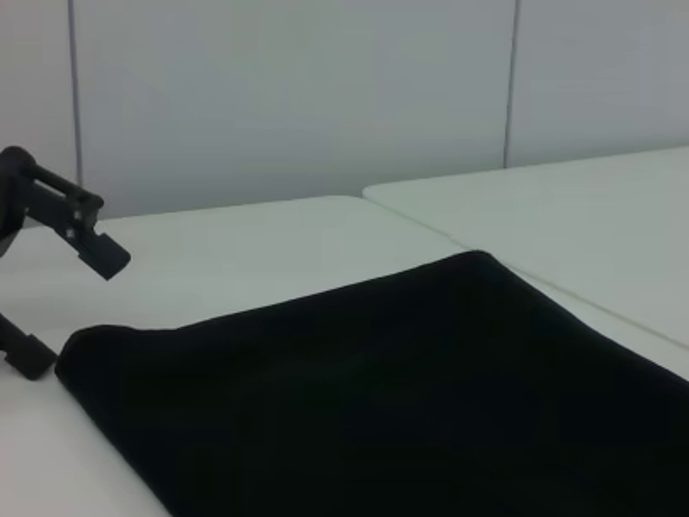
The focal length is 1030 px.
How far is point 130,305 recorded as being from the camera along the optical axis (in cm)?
61.2

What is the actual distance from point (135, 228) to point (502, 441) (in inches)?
15.69

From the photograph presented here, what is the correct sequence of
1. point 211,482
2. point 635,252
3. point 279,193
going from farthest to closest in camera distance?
point 279,193
point 635,252
point 211,482

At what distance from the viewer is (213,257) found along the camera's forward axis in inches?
27.56

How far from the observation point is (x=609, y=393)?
49.7 cm

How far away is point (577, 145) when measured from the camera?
1.03 meters

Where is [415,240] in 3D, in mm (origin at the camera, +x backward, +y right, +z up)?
(-748, 52, 13)

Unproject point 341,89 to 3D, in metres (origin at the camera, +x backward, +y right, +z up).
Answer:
(-0.892, -0.003, 0.148)

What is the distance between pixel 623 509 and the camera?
399 mm

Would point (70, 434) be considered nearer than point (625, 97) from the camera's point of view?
Yes

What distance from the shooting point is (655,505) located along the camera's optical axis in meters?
0.40

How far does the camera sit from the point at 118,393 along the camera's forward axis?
0.47 m

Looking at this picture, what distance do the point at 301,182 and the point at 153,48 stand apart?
0.18 metres

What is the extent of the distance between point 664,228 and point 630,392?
318mm

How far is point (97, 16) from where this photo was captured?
2.564 ft

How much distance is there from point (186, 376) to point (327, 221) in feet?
1.05

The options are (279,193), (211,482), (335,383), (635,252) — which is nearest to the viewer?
(211,482)

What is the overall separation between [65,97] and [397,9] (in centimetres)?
29.5

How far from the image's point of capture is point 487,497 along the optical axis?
405 millimetres

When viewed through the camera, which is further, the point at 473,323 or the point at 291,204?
the point at 291,204

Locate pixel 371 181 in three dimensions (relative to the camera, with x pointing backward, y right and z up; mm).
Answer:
(-934, 25, 71)

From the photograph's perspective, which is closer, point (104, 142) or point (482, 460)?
point (482, 460)

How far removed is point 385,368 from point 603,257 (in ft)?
0.85
